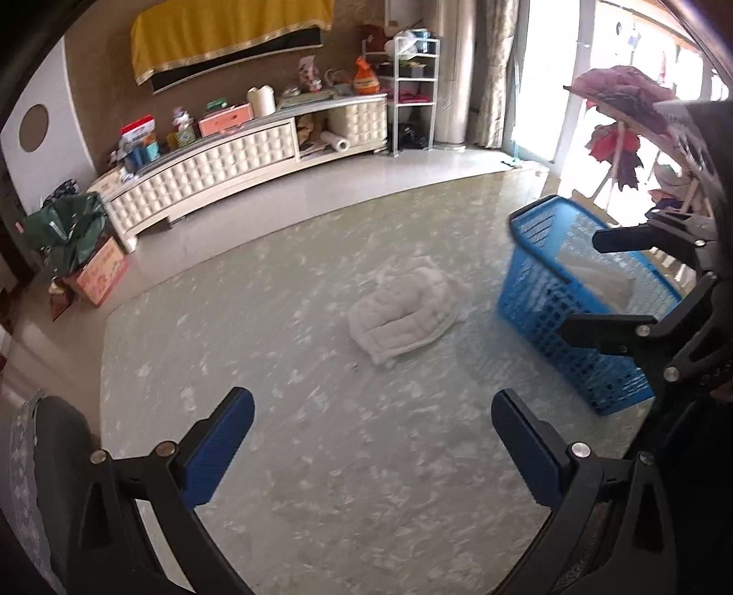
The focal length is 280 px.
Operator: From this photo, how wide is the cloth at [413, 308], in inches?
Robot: 3.6
